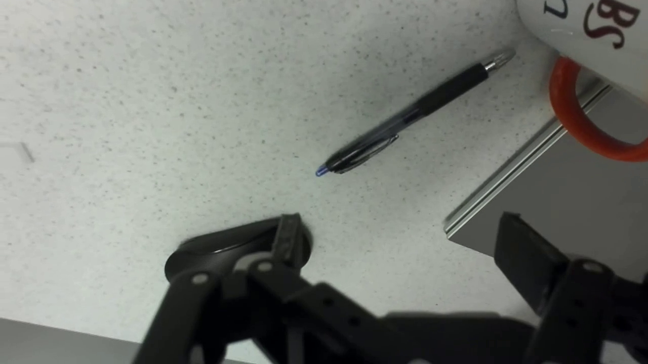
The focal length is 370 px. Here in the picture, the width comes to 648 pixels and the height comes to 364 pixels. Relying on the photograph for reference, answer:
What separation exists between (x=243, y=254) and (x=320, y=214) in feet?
0.216

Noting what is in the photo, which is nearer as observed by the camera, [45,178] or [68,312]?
[45,178]

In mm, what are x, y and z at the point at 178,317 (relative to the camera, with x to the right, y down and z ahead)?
(-37, 34, 93)

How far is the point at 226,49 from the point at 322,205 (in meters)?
0.132

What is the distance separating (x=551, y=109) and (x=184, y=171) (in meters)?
0.251

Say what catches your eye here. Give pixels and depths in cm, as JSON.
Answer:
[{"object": "pen", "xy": [417, 111], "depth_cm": 23.5}, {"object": "mug cup", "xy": [592, 40], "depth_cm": 15.5}, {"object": "flat silver slab", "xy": [571, 196], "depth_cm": 28.0}, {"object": "table", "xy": [151, 111], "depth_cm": 21.8}, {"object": "black mouse", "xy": [222, 253], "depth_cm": 27.7}]

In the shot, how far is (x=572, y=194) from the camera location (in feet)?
0.916

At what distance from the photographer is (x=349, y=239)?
0.313 meters

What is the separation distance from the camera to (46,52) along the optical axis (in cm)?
19.1

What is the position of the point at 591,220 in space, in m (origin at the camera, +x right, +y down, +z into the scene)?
(0.215, 0.031, 0.301)

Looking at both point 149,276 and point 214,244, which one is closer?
point 214,244

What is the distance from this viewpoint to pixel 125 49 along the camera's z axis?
7.66 inches

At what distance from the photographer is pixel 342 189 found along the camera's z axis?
27.6cm

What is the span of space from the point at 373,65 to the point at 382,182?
0.300ft

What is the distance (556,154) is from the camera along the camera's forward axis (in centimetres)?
25.2

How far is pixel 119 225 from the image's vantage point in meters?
0.273

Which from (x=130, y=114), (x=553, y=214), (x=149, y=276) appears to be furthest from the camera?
(x=149, y=276)

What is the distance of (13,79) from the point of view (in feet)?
0.647
